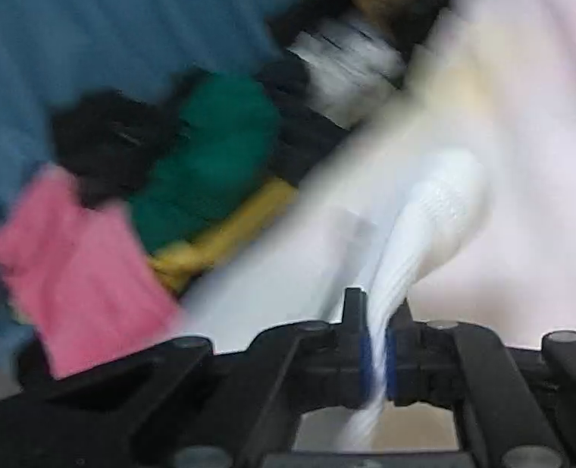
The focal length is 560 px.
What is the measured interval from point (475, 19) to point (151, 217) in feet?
2.190

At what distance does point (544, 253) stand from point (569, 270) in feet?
0.059

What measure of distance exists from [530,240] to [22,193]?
1169 millimetres

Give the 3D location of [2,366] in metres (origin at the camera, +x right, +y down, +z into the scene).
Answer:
(-0.623, 0.299, 1.094)

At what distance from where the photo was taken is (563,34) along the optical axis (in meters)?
0.365

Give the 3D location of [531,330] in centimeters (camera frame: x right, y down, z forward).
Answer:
(10.8, 4.6, 23.6)

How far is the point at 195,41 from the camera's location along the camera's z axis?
1.360 meters

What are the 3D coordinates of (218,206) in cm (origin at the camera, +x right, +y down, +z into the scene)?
(-11.2, -4.3, 90.8)

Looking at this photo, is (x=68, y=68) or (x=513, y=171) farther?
(x=68, y=68)

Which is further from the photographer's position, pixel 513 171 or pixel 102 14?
pixel 102 14

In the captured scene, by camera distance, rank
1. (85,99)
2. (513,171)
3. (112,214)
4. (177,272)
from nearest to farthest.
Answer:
(513,171) → (177,272) → (112,214) → (85,99)

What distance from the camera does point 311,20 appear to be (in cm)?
139.7

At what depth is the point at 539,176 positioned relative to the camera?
11.71 inches

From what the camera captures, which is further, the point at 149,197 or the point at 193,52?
the point at 193,52

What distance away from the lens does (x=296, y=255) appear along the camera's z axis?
37.7cm

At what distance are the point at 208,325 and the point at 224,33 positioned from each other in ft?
3.836

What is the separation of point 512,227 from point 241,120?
0.694 meters

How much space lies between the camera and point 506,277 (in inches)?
10.47

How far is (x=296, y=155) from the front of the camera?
2.972ft

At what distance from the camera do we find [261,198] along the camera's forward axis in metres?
0.918

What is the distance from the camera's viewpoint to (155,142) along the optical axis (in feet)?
3.396

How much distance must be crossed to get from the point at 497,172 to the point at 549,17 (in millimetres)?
175

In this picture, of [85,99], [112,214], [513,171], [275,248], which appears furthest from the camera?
[85,99]
